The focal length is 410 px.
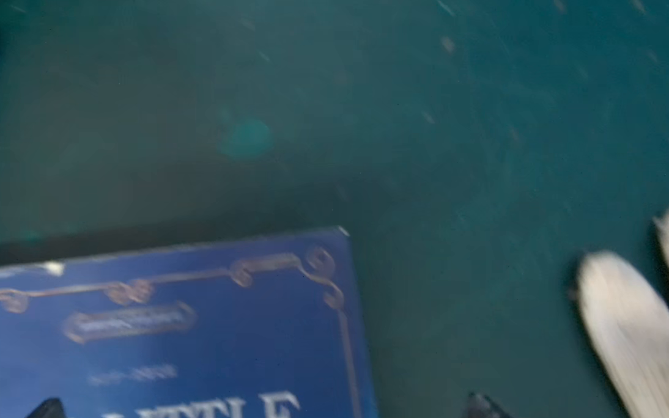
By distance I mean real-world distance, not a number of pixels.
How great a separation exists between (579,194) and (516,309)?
5.6cm

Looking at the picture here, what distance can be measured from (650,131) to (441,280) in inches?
4.68

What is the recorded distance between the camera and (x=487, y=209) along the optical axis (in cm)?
18.0

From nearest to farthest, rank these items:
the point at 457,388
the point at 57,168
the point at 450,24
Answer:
the point at 57,168 < the point at 457,388 < the point at 450,24

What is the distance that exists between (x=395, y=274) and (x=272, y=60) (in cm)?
9.5

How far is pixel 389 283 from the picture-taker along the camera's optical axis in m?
0.161

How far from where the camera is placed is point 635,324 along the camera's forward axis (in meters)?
0.176

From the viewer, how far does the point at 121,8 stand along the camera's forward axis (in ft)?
0.524

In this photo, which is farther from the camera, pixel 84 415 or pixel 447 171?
pixel 447 171

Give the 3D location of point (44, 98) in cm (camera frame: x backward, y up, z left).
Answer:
(-14.2, 4.1, 11.3)

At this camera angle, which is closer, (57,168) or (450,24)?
(57,168)

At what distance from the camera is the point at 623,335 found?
17.5 cm

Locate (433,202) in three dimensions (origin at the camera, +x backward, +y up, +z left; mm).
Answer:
(-174, 2, -37)

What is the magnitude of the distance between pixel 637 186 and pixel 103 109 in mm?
222

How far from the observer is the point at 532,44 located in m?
0.208

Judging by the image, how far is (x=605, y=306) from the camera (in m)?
0.176

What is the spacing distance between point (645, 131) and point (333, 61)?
0.457ft

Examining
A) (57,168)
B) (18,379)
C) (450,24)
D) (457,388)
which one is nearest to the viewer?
(18,379)

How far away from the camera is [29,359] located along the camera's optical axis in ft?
0.362

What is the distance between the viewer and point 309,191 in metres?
0.162

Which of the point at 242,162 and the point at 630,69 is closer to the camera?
the point at 242,162

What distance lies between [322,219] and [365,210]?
0.018m

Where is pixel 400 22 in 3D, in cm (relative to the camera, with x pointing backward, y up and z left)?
(-19.4, 7.8, -2.7)
